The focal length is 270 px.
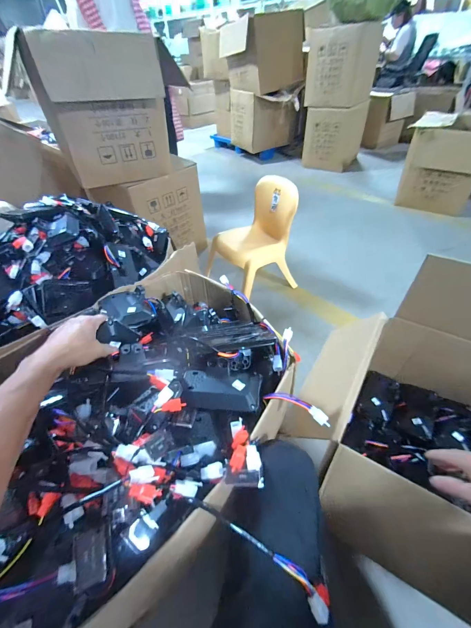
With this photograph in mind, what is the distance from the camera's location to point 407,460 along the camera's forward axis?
0.735 m

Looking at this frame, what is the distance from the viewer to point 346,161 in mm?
2413

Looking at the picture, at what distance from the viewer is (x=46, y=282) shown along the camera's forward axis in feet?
2.090

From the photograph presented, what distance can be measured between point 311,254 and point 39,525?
2100mm

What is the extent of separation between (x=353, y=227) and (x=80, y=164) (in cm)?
158.4

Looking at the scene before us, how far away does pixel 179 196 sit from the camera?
138.9 cm

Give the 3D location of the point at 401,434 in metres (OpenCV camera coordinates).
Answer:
(0.490, 0.356, 0.782)

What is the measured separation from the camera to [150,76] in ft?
3.443

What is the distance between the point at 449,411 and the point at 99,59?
5.359 feet

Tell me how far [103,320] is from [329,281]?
5.995 feet

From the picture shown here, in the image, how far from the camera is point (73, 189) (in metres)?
1.602

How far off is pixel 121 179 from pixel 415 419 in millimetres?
1482

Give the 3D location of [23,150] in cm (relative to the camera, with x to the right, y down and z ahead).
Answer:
(-107.8, -83.2, 135.3)

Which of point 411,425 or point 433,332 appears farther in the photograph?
point 433,332

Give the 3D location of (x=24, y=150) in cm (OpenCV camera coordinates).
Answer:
(-107.7, -83.4, 135.3)

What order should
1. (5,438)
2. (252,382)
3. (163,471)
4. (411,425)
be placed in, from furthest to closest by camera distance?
(411,425), (252,382), (163,471), (5,438)

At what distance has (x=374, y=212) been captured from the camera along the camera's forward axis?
1.647 m

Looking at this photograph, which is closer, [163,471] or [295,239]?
[163,471]

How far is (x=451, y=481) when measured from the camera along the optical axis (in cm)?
40.2

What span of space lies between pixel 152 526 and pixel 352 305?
1.836m

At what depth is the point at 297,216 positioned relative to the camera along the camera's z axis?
2099 millimetres

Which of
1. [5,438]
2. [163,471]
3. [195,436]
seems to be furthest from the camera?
[195,436]

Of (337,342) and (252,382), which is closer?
(252,382)
